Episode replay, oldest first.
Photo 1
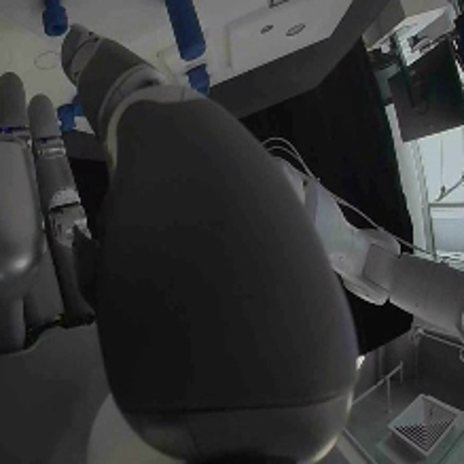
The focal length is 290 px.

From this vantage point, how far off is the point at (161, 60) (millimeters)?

244 mm.

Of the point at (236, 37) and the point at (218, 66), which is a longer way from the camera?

The point at (218, 66).

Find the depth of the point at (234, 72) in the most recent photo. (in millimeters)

367 mm.

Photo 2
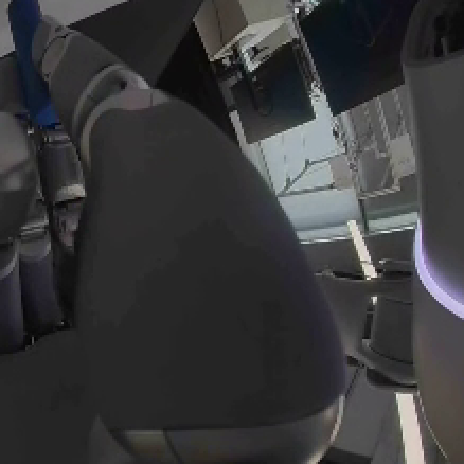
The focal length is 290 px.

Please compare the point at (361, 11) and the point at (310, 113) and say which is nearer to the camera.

The point at (361, 11).

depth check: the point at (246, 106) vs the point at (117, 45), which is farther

The point at (246, 106).

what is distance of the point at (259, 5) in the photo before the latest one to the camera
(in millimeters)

224 mm.

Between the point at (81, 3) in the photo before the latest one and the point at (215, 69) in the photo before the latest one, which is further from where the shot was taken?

The point at (215, 69) in the photo before the latest one.

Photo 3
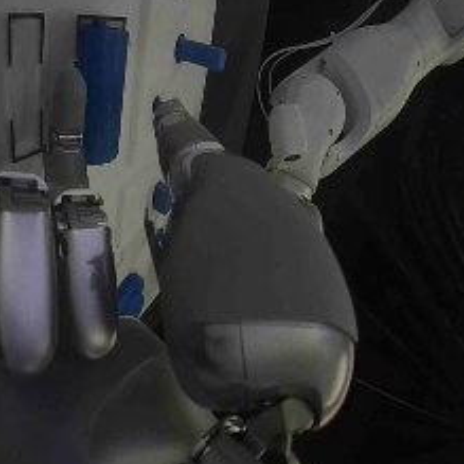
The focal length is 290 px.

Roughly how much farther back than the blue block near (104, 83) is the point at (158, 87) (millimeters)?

95 mm.

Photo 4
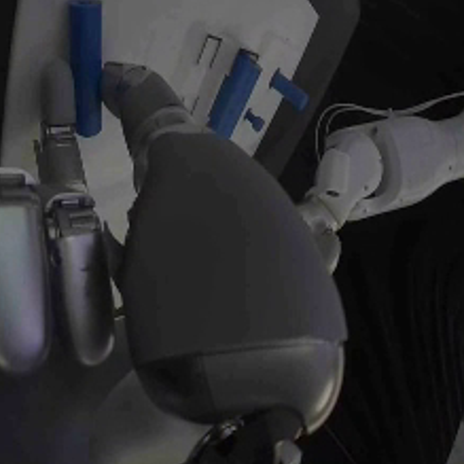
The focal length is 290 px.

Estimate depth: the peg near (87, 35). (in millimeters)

93 mm.

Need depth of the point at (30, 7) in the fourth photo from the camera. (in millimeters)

73 mm.

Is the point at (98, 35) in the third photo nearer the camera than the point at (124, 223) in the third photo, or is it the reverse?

The point at (98, 35) in the third photo.

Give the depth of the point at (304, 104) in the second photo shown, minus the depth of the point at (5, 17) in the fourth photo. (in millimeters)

1521 mm.

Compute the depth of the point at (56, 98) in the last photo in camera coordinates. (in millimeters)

95 mm.

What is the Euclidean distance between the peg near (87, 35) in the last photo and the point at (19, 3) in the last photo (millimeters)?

31 mm.

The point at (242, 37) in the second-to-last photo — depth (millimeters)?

444 mm.

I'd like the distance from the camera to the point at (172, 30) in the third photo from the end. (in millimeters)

346 mm.

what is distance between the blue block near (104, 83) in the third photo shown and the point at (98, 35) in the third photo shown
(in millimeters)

20 mm.

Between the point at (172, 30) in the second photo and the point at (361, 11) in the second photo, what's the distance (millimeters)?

897 mm.

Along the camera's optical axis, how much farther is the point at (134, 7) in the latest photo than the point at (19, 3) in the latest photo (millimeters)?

48 mm.

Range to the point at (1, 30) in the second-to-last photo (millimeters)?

77 mm.

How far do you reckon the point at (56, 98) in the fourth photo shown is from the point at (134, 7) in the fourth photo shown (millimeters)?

58 mm.

